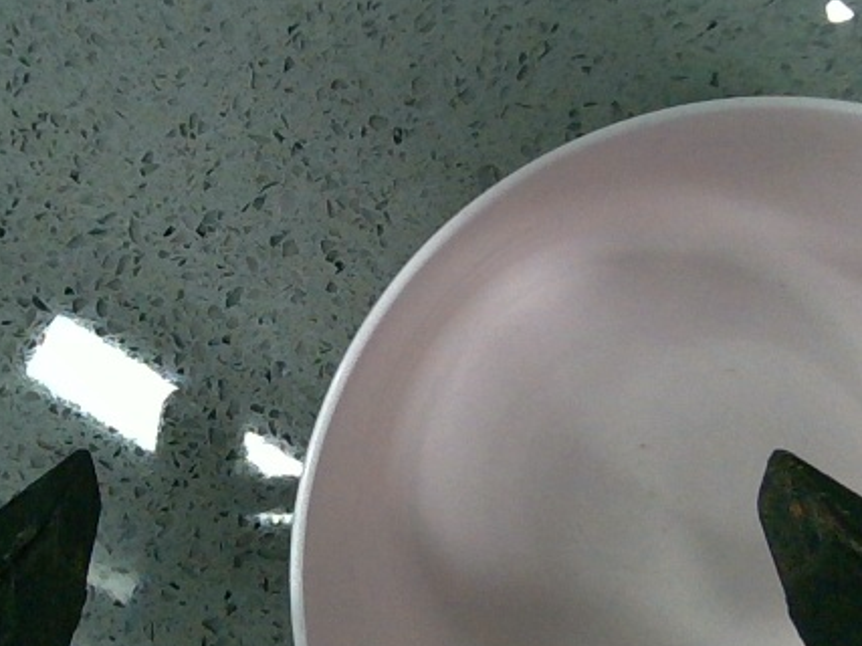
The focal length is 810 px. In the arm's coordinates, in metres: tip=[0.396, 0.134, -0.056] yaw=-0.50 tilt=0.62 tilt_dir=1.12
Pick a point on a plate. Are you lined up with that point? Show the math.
Plate: at (717, 283)
Where the gripper would land if lowered vertically: (401, 446)
Offset right in the image ≈ 0.054 m
Offset up in the image ≈ 0.028 m
Image right, in the arm's axes = (cos(yaw), sin(yaw)) = (cos(-0.50), sin(-0.50)) = (0.878, -0.479)
Image up, in the arm's axes = (-sin(yaw), cos(yaw)) = (0.479, 0.878)
Move = offset right * image right + offset up * image up = 0.054 * (0.878, -0.479) + 0.028 * (0.479, 0.878) = (0.061, -0.001) m
Goal = tip + move = (0.396, 0.134) + (0.061, -0.001) = (0.457, 0.133) m
Length of the move = sqrt(0.061^2 + (-0.001)^2) = 0.061 m
Lined up (within 0.02 m)? 0.061 >= 0.02, so no
